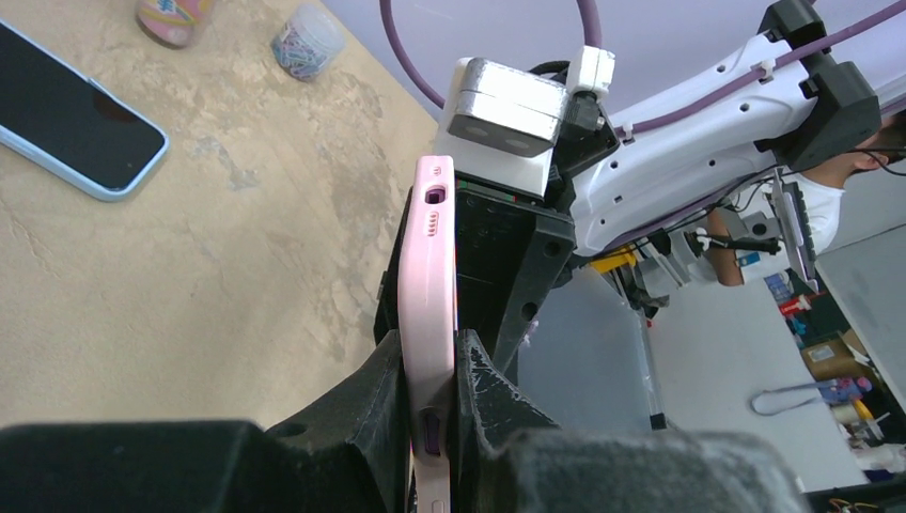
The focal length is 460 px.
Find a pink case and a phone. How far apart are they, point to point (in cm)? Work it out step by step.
Pink case: at (425, 294), depth ≈ 9.9 cm
Phone: at (71, 127), depth ≈ 29.1 cm
Gap across the image ≈ 25.9 cm
Depth gap = 29.1 - 9.9 = 19.2 cm
Straight-line distance = √(gap across the image² + depth gap²) = √(25.9² + 19.2²) = 32.2 cm
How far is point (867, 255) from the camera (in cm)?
275.5
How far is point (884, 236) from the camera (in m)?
2.773
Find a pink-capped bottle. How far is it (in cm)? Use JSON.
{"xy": [171, 32], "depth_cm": 37.6}
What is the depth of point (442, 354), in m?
0.104
